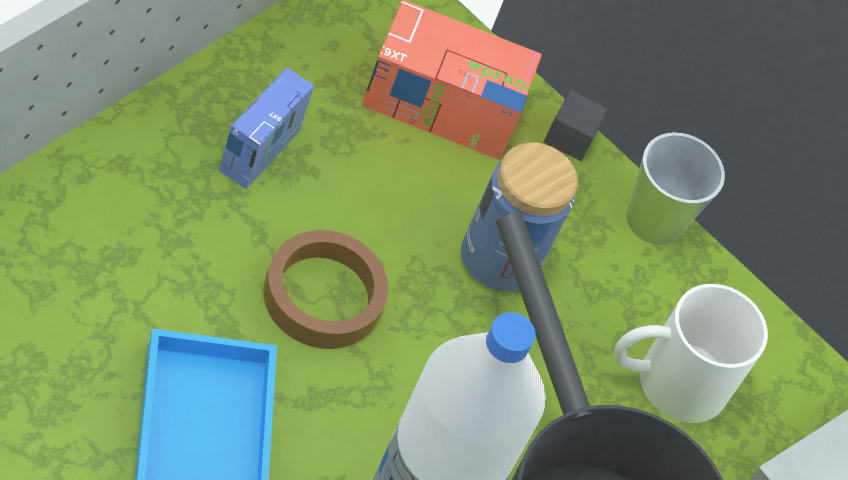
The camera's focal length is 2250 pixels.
The range from the camera to the box at pixel <266, 128> is 6 ft.
Out of pixel <674, 436> and pixel <773, 283>, the one further from the camera is pixel <773, 283>.
From the lens, pixel <551, 315> is about 6 ft away.
From the lens, the cup at pixel <673, 186> is about 6 ft away.
The camera's distance to pixel <431, 119> comes out to 6 ft.
